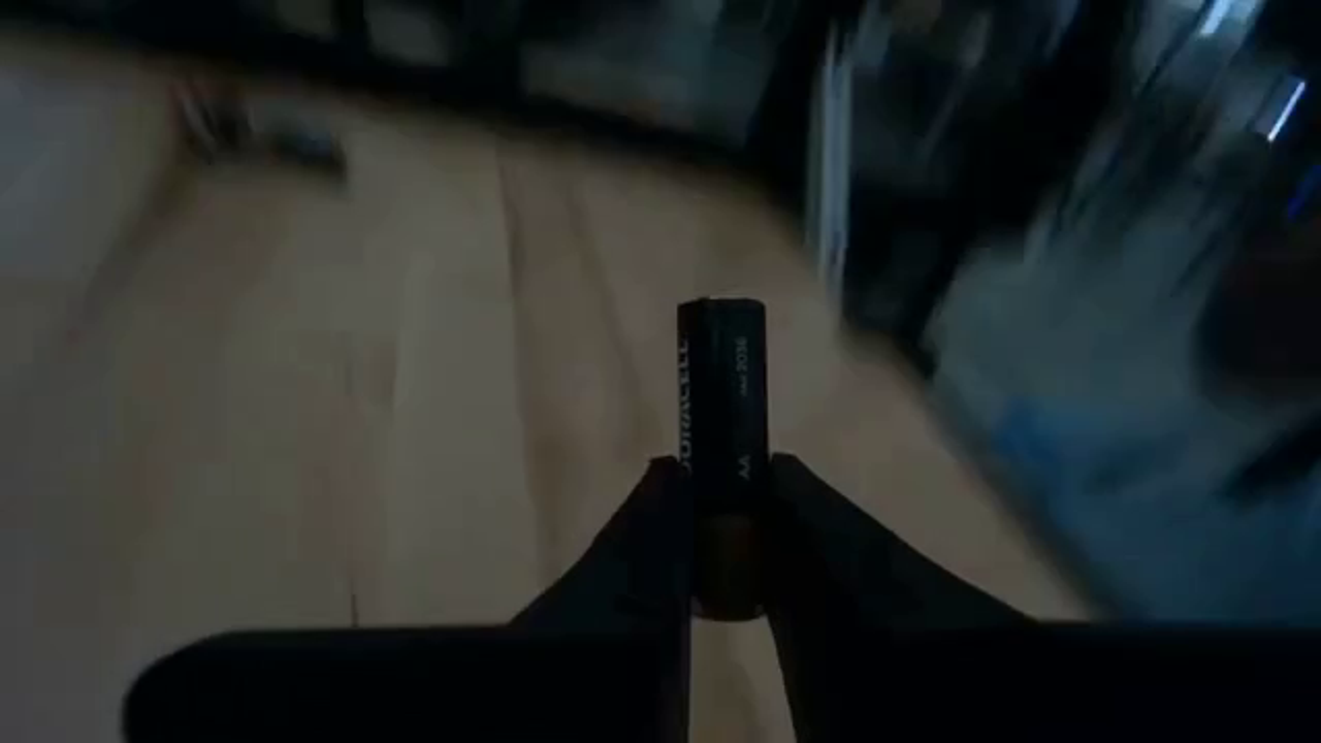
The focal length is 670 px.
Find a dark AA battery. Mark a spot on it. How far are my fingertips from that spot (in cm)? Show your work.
Where the fingertips would meet: at (727, 495), depth ≈ 11.0 cm
Dark AA battery: at (721, 393), depth ≈ 10.3 cm
Ahead = object depth − fingertip depth = 10.3 − 11.0 = -0.7 cm
Right of the fingertips ≈ -0.2 cm
Down from the fingertips ≈ -1.7 cm
Distance = √(ahead² + right² + down²) = √((-0.7)² + (-0.2)² + (-1.7)²) = 1.8 cm
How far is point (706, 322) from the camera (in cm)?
10.4
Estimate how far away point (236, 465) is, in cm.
17.4
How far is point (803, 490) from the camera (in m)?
0.09
